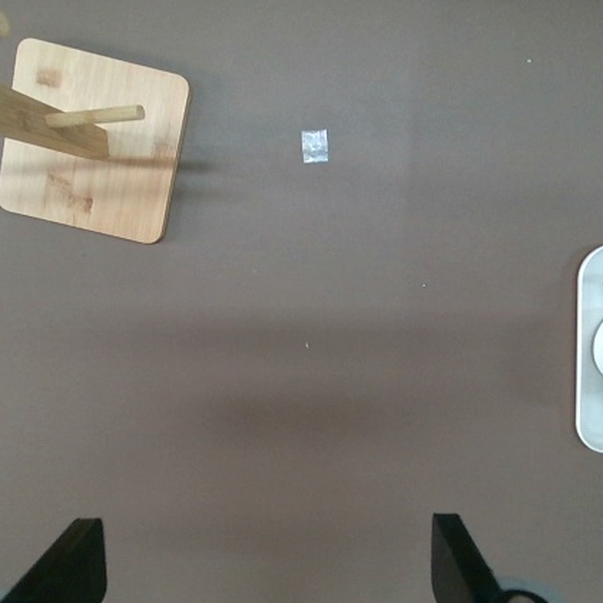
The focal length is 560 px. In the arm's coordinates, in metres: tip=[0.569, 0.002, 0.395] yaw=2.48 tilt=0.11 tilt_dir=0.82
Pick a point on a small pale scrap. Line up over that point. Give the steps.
Small pale scrap: pixel (312, 139)
Spot straight below the gripper: (300, 303)
Gap right in the image ~ 0.016 m
Gap up in the image ~ 0.158 m
Image right, in the arm's axes = (cos(yaw), sin(yaw)) = (cos(2.48), sin(2.48)) = (-0.789, 0.614)
Image up, in the arm's axes = (-sin(yaw), cos(yaw)) = (-0.614, -0.789)
Move = gap right * image right + gap up * image up = 0.016 * (-0.789, 0.614) + 0.158 * (-0.614, -0.789) = (-0.110, -0.115) m
New position = tip + move = (0.569, 0.002) + (-0.110, -0.115) = (0.459, -0.113) m
Distance to move = sqrt((-0.110)**2 + (-0.115)**2) = 0.159 m
Lined up before the move (within 0.02 m)? 0.159 >= 0.02, so no
